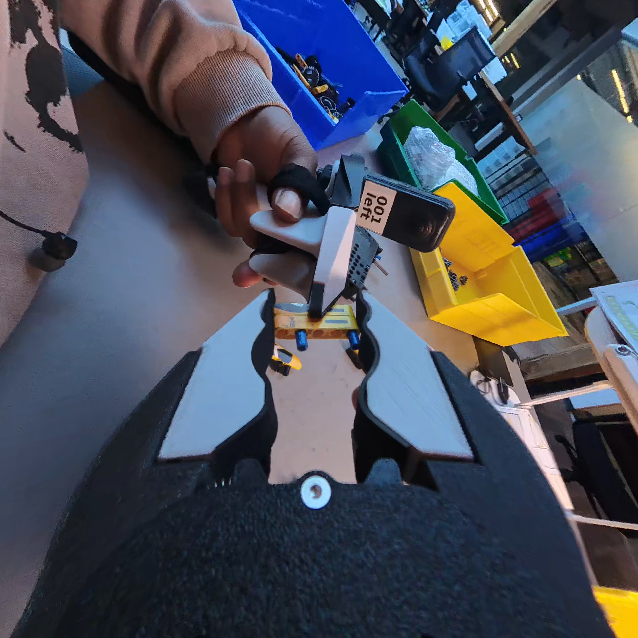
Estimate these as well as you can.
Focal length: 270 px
Taking depth into account, the yellow bin at (x=483, y=310) and the yellow holed beam at (x=331, y=326) are 13.4 inches apart.
The distance from point (x=305, y=143) to the green bin at (x=397, y=138) is 17.3 inches.
The range from the camera to the green bin at (x=397, y=138) is 20.9 inches.
